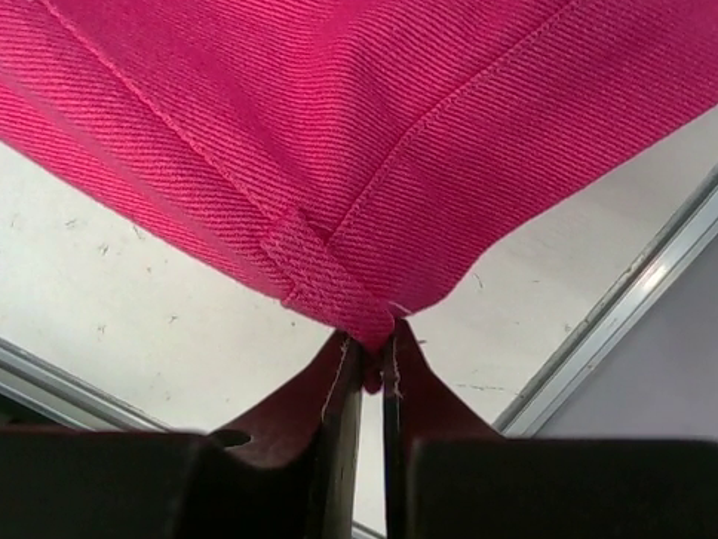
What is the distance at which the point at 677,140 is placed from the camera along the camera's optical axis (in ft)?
0.724

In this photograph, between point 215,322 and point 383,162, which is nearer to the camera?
point 383,162

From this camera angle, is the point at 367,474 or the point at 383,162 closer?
the point at 383,162

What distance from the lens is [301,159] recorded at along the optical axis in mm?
128

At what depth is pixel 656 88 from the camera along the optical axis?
4.77 inches

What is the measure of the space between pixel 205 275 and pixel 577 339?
193 mm

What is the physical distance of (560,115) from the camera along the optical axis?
124 mm

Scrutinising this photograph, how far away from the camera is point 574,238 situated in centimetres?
25.2

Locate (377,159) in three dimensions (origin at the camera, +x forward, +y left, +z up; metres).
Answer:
(0.127, -0.004, 0.024)

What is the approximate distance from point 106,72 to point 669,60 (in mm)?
120

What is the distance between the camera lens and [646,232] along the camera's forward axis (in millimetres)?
242

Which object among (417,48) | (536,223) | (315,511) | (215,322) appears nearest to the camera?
(315,511)

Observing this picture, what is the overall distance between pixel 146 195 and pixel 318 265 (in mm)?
41

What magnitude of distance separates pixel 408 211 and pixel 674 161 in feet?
0.502

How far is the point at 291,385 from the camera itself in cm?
10.0

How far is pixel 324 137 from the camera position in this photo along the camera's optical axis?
127 mm

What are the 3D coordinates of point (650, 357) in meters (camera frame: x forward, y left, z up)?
(0.264, -0.137, -0.041)

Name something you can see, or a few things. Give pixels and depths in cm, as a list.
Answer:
- aluminium rail (697, 242): 24.0 cm
